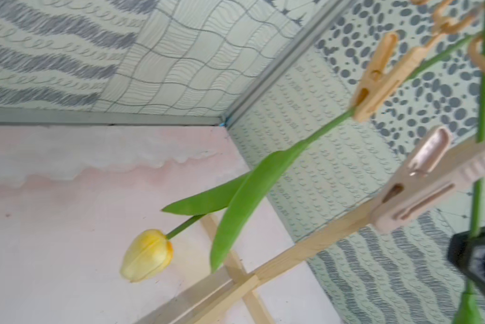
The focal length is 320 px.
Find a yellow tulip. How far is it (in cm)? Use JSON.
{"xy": [147, 257], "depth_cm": 25.5}
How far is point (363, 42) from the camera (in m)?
0.65
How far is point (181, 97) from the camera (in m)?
0.63
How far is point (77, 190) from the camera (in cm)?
40.0
